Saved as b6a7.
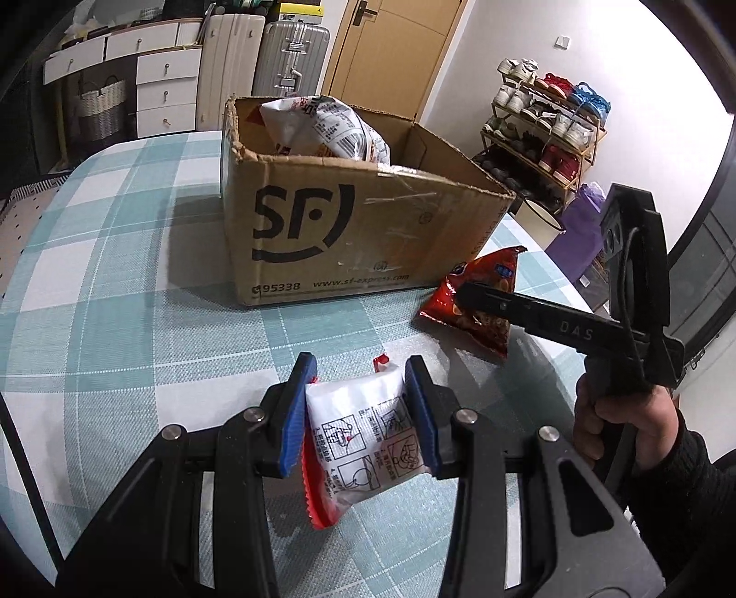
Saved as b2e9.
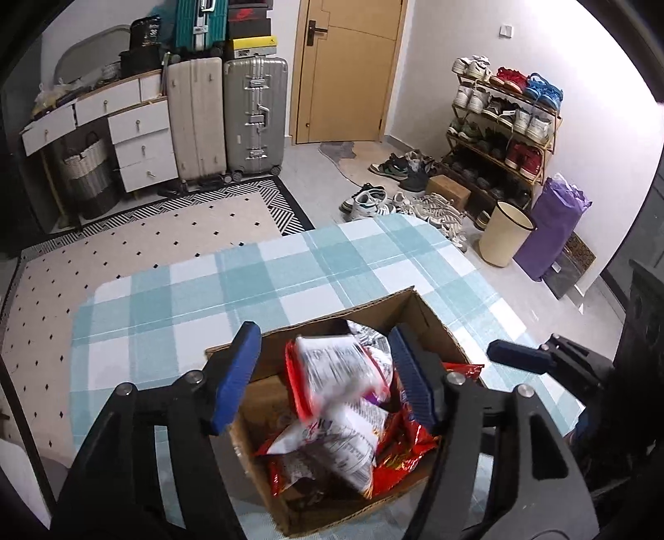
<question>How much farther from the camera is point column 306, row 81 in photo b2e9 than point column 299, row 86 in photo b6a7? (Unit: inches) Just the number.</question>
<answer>19.5</answer>
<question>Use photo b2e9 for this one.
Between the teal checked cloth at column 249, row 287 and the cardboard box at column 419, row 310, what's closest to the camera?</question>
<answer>cardboard box</answer>
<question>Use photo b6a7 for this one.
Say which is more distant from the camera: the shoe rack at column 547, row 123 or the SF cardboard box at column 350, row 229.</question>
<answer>shoe rack</answer>
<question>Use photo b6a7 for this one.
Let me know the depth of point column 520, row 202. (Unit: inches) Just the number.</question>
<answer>64.8</answer>
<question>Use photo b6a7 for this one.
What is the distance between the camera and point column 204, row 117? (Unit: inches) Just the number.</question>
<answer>45.9</answer>
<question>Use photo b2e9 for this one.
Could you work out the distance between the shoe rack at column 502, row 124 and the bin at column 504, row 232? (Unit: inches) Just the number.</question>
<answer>29.6</answer>
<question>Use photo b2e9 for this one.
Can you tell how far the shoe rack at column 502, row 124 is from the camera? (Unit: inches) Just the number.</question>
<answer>48.6</answer>
